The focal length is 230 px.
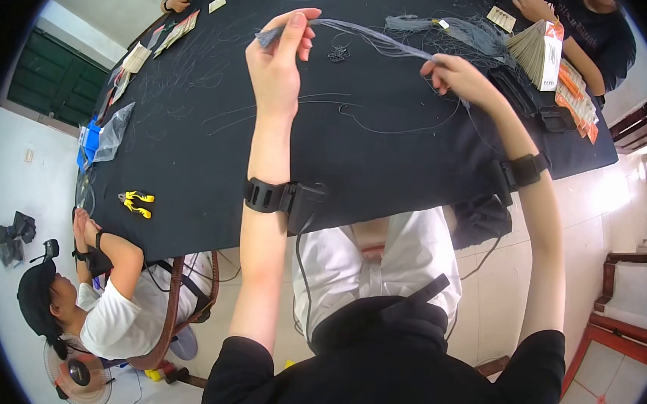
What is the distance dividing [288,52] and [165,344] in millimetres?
630

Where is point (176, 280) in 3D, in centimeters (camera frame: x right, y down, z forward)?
(-35.8, 18.3, 45.9)

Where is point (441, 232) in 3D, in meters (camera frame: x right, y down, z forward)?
(0.267, 0.066, 0.475)

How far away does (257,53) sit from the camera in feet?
0.570

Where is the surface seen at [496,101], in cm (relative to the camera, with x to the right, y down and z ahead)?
(21.4, -13.2, 21.3)

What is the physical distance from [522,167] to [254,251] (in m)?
0.355

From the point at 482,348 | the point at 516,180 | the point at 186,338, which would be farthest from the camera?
the point at 186,338

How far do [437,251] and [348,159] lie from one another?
29.2 cm

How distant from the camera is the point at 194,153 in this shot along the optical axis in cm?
40.8

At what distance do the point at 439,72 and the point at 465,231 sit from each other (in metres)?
0.813

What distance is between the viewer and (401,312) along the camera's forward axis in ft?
1.207

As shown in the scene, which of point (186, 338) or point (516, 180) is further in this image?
point (186, 338)

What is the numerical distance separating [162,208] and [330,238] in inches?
15.20

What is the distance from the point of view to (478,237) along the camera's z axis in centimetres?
85.7

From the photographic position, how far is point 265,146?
0.230m

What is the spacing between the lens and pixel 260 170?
242mm

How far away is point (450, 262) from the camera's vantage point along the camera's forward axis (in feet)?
1.537

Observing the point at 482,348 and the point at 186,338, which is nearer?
the point at 482,348

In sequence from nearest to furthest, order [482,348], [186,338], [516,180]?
[516,180] → [482,348] → [186,338]

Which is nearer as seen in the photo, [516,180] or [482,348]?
[516,180]

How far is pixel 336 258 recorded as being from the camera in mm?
506

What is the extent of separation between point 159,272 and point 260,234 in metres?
0.610

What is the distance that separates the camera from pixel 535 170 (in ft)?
0.634
